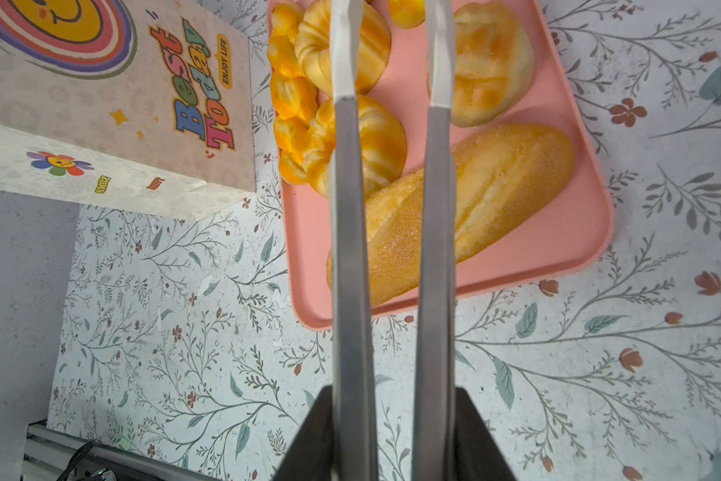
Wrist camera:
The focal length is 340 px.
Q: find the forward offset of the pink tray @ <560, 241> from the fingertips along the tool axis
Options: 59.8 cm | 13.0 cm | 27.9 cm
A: 13.0 cm
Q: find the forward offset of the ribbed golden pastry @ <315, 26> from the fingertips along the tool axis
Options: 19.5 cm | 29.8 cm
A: 29.8 cm
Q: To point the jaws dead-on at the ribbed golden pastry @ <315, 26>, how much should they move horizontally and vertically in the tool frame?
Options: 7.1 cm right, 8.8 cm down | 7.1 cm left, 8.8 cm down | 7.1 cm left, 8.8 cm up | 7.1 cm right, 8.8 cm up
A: 7.1 cm left, 8.8 cm up
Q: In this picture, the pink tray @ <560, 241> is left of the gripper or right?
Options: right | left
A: right
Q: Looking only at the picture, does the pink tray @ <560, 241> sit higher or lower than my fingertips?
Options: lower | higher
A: higher
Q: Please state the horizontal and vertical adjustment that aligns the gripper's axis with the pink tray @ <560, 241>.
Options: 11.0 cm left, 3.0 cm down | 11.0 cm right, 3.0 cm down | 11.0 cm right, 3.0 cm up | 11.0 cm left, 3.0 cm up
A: 11.0 cm right, 3.0 cm down
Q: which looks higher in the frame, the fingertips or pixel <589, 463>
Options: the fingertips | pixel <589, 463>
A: the fingertips
